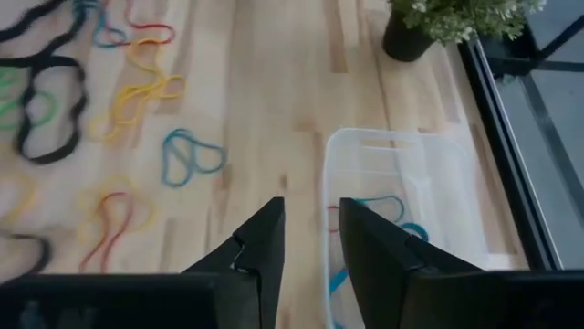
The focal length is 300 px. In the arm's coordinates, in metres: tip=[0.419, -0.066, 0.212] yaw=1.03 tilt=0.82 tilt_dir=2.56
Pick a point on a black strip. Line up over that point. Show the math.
Black strip: at (536, 242)
Spot straight below the gripper: (289, 274)
Offset right in the picture ≈ 0.275 m
Offset up in the picture ≈ 0.035 m
Picture right, in the arm's axes = (cos(yaw), sin(yaw)) = (cos(1.03), sin(1.03)) = (0.515, 0.857)
Picture up, in the arm's axes = (-sin(yaw), cos(yaw)) = (-0.857, 0.515)
Move = offset right × picture right + offset up × picture up = 0.275 × (0.515, 0.857) + 0.035 × (-0.857, 0.515) = (0.112, 0.254) m
Goal = tip + move = (0.419, -0.066) + (0.112, 0.254) = (0.531, 0.188) m
Length of the move = √(0.112² + 0.254²) = 0.278 m
Lined up to begin with (within 0.02 m)? 0.278 ≥ 0.02, so no
